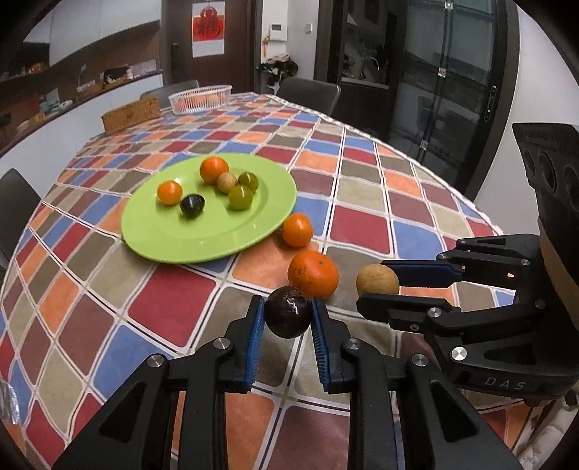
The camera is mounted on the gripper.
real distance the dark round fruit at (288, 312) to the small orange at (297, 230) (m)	0.105
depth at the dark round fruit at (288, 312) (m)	0.110
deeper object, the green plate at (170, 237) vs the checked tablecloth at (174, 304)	green plate
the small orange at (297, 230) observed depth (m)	0.203
